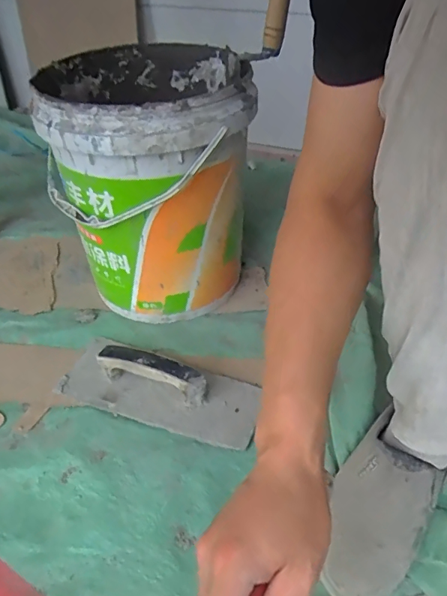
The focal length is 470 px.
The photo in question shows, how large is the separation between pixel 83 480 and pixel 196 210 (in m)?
0.394

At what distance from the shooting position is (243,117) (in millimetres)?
650

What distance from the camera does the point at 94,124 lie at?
1.937 ft

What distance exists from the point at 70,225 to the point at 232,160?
501mm

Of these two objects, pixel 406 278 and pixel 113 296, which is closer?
pixel 406 278

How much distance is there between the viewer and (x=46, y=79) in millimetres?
739

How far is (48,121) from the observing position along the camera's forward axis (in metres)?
0.636

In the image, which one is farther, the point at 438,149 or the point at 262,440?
the point at 262,440

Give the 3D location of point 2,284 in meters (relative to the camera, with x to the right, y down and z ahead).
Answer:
(-0.424, -0.025, 0.903)

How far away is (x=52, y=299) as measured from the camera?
86.6 cm

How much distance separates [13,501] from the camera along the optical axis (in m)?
0.573

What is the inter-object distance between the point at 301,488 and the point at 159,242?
45.0 centimetres

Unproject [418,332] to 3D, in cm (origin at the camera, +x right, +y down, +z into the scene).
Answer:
(16.7, 3.0, 40.4)

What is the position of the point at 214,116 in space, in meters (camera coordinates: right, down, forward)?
(-0.011, -0.236, 0.612)

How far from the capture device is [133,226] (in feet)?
2.202

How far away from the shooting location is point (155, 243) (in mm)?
701

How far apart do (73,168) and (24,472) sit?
0.411m

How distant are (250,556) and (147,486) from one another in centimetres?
30.3

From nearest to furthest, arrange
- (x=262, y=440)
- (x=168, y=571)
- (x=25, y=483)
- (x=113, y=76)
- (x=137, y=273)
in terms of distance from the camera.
(x=262, y=440) < (x=168, y=571) < (x=25, y=483) < (x=137, y=273) < (x=113, y=76)

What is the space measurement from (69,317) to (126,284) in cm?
13.4

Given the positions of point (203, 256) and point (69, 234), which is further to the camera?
point (69, 234)

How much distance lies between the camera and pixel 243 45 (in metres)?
1.744

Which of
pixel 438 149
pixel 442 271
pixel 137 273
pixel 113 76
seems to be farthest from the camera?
pixel 113 76
